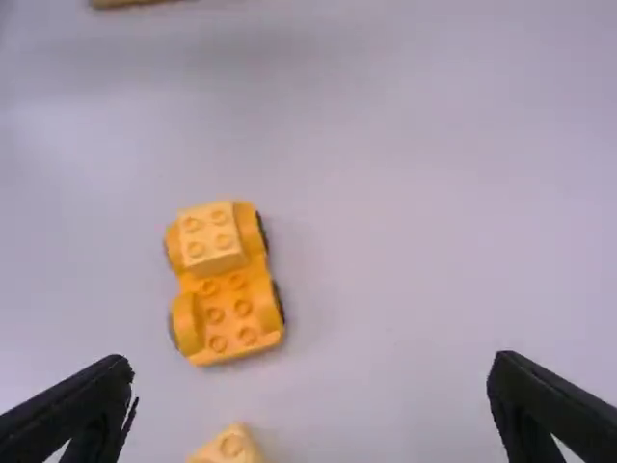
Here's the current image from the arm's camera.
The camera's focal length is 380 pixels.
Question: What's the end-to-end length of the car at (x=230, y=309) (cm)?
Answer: The span of the car at (x=230, y=309) along its longest direction is 8.9 cm.

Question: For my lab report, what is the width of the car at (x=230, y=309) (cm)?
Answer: The true width of the car at (x=230, y=309) is 5.2 cm.

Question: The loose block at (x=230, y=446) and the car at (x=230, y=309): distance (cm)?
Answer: Measured in 3D, the distance from the loose block at (x=230, y=446) to the car at (x=230, y=309) is 6.7 cm.

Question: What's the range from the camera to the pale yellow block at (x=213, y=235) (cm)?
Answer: The pale yellow block at (x=213, y=235) is at a depth of 20.9 cm.

